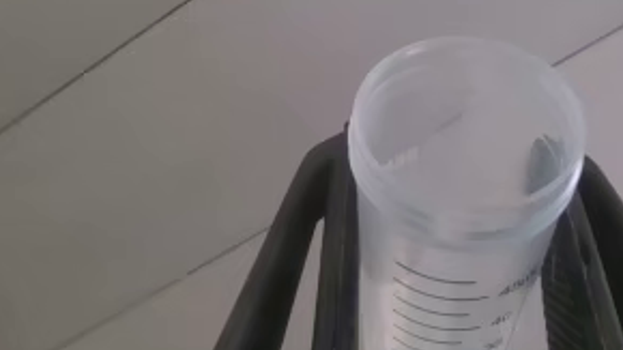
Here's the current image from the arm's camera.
**depth from camera for pixel (278, 52)**
Maybe 1.133 m.

**depth from camera for pixel (196, 151)**
Maybe 1.192 m.

**depth from camera for pixel (609, 112)**
Maybe 0.916 m.

**depth from camera for pixel (84, 13)**
Maybe 1.199 m.

**depth from camera for pixel (190, 239)**
Maybe 1.206 m.

**depth from camera for pixel (297, 106)**
Maybe 1.129 m.

**Tell me how far into the scene pixel (215, 293) sits, measured from the camera.**
1.142 m, roughly.

**Measure pixel (297, 106) to pixel (196, 151), straight line.**
They're about 0.193 m apart.

